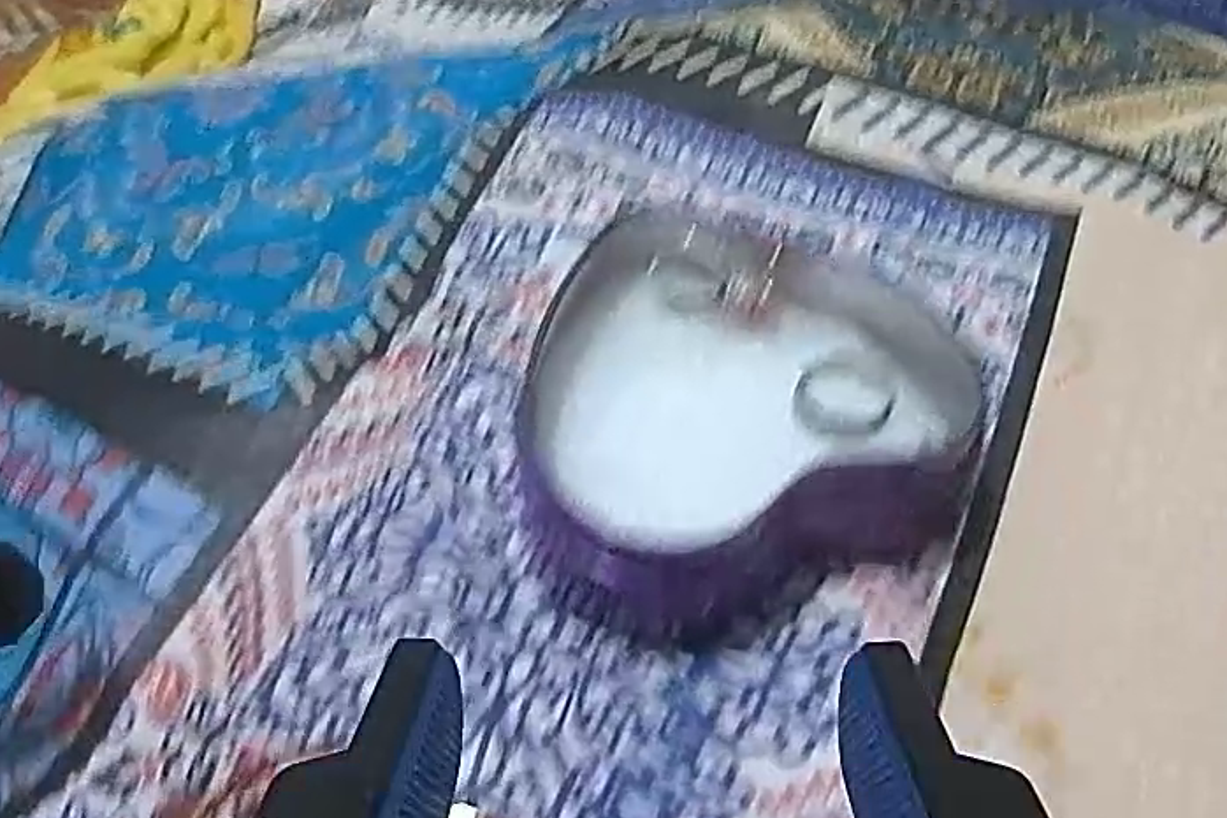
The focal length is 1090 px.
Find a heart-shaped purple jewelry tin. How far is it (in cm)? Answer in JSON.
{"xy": [744, 414], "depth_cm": 23.3}
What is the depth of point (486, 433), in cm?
25.8
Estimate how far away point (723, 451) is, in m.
0.224
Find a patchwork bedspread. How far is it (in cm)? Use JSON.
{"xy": [1067, 18], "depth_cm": 36.8}
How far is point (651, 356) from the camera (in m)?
0.243
